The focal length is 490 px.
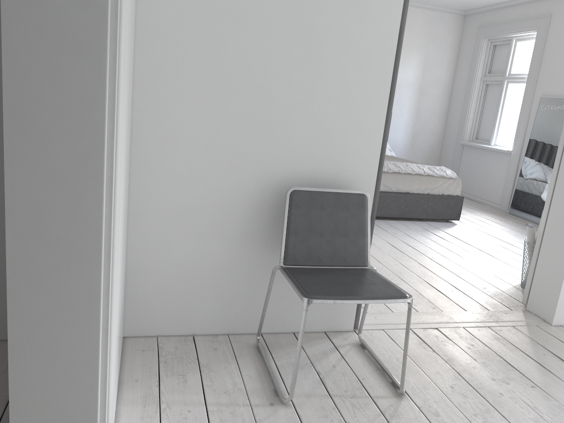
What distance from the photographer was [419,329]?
2766 millimetres

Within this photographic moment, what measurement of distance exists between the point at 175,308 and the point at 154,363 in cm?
30

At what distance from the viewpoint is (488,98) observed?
733 cm

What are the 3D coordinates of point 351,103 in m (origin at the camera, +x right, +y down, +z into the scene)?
(0.33, -0.51, 2.34)

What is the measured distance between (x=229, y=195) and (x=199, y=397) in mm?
892

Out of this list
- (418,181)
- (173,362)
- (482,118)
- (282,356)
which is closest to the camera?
(173,362)

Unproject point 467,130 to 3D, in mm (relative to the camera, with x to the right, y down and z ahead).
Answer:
(2863, -1229, 7546)

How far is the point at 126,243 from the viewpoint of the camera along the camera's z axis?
7.33 ft

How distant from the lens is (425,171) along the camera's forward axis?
538 cm

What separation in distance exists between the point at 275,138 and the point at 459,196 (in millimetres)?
3814

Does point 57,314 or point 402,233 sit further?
point 402,233

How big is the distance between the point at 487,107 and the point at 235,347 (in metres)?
6.37

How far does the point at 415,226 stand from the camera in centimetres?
522

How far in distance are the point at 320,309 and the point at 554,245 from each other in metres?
1.59

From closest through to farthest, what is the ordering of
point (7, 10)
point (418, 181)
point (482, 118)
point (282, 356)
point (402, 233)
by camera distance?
point (7, 10) → point (282, 356) → point (402, 233) → point (418, 181) → point (482, 118)

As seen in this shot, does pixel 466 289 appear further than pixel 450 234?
No

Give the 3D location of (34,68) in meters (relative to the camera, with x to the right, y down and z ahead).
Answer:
(-0.54, -0.31, 1.06)

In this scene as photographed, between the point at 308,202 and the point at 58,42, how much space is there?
139cm

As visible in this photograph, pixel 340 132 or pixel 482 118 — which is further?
pixel 482 118

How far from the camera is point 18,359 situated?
47.5 inches

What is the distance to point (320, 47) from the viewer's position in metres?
2.24

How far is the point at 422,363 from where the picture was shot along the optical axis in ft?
7.87

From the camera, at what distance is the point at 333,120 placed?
2342 mm
